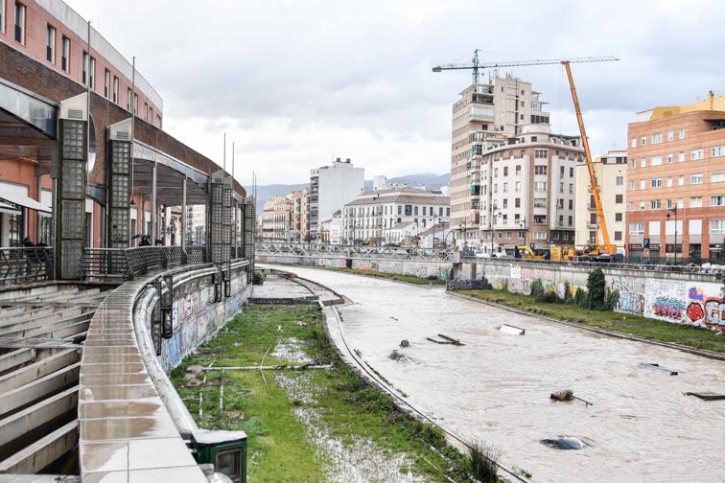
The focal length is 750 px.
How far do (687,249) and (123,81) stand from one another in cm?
4915

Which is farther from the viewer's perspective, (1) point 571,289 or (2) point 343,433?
(1) point 571,289

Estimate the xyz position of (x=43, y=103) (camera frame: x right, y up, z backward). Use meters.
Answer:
(-7.75, 3.36, -18.88)

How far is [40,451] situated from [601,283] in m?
49.2

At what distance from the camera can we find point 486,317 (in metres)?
50.7

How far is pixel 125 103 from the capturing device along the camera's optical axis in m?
52.0

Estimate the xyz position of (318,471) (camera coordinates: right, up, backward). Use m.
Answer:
(-0.80, -4.24, -13.76)

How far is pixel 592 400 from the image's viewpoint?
925 inches

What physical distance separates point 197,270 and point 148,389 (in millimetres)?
24703

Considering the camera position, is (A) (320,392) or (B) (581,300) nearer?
(A) (320,392)

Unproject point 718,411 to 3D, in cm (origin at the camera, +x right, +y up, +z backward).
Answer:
(1086, -519, -2226)

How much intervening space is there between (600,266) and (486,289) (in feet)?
62.0

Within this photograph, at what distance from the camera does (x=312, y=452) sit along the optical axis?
15193 mm

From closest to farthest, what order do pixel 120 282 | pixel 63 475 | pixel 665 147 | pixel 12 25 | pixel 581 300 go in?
pixel 63 475 → pixel 120 282 → pixel 12 25 → pixel 581 300 → pixel 665 147

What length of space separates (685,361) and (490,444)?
18.5 meters

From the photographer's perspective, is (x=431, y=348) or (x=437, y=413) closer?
(x=437, y=413)

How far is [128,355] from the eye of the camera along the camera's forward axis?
8.56 metres

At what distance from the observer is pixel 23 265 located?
18.3m

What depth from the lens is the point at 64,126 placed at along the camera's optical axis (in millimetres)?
19713

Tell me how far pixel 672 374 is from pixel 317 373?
45.8 feet

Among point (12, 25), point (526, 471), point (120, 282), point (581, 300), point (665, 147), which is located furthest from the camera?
point (665, 147)

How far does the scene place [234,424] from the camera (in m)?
16.7

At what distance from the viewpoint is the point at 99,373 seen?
7.41 m
